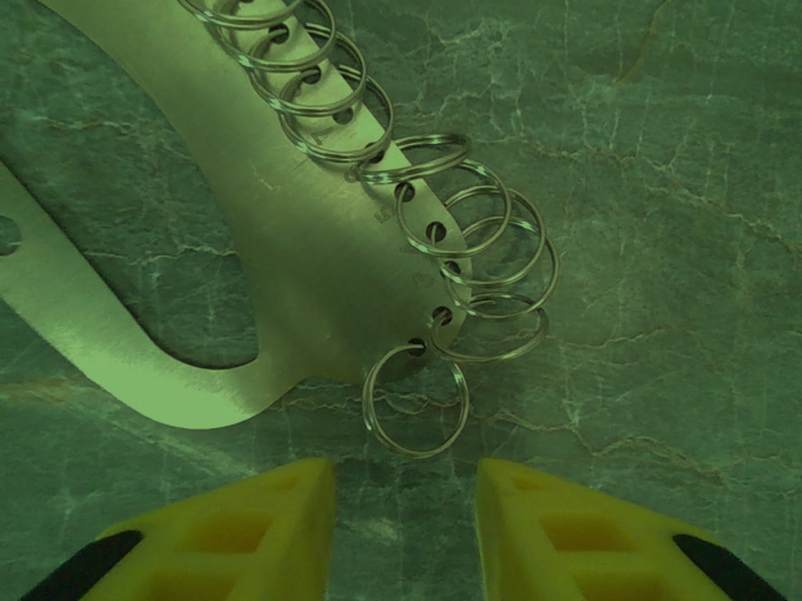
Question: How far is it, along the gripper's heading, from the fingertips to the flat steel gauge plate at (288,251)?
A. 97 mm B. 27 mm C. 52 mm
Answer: B.

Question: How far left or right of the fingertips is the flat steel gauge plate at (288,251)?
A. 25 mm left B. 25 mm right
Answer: A.

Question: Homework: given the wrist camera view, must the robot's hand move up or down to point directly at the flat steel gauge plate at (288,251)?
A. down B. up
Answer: B.

